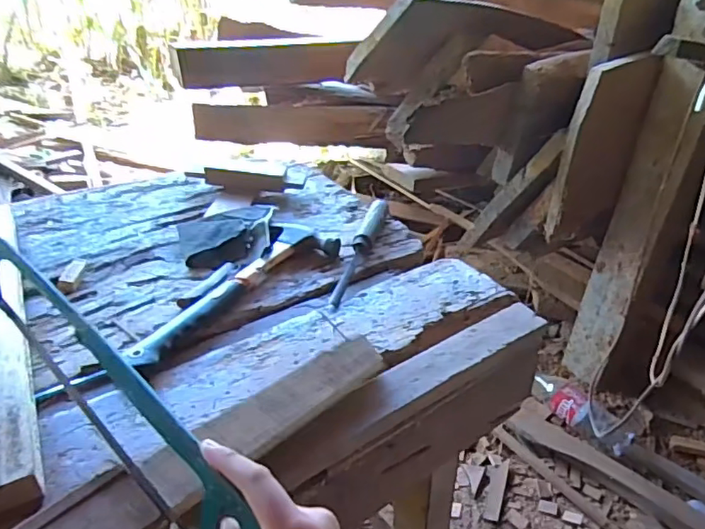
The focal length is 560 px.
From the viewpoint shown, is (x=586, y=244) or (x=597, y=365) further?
(x=586, y=244)

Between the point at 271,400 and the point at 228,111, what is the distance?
4.953 ft

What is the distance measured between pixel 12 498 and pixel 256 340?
0.265 m

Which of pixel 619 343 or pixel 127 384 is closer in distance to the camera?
pixel 127 384

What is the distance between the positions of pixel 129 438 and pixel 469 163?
1.247 meters

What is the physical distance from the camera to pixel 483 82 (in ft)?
4.101

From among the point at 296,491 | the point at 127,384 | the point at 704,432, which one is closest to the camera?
the point at 127,384

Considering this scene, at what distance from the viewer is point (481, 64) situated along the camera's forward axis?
122.9cm

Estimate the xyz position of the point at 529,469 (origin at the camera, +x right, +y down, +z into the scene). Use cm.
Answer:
(43.2, 50.1, 129.3)

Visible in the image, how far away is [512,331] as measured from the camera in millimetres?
639

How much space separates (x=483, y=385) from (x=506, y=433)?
83.6 centimetres

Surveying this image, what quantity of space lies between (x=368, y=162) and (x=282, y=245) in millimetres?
2138

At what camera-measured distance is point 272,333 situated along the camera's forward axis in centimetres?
65.7

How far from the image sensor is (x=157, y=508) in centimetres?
43.2

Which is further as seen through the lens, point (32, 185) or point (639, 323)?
point (32, 185)

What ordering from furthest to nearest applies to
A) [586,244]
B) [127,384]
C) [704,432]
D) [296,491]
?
1. [586,244]
2. [704,432]
3. [296,491]
4. [127,384]

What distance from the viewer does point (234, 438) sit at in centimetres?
49.1

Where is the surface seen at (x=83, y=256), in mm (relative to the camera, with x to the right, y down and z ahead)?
(-348, -6, 778)

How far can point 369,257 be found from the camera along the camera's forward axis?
782 millimetres

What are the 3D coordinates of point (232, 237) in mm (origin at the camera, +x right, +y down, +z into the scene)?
(-160, -34, 792)

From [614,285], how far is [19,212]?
1.249 m

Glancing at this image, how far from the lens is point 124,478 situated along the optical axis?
17.78 inches

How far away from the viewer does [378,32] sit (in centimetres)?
132.6
